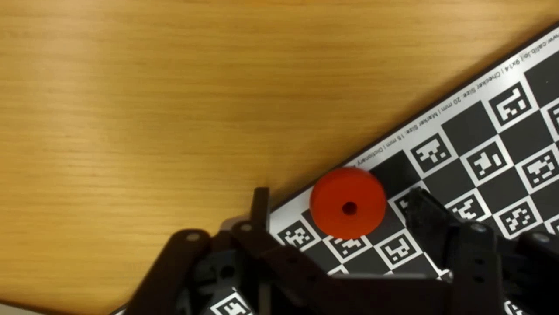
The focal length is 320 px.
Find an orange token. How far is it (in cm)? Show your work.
Location: (348, 197)
Opposite edges: (309, 203), (385, 203)
Span in pixels = 385 - 309 = 76 px
Real span ≈ 3.6 cm
Depth = focal length × real span / span in pixels = 320 × 3.6 / 76 = 15.2 cm
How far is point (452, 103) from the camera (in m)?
0.15
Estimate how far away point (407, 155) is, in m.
0.15
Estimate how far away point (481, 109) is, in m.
0.15
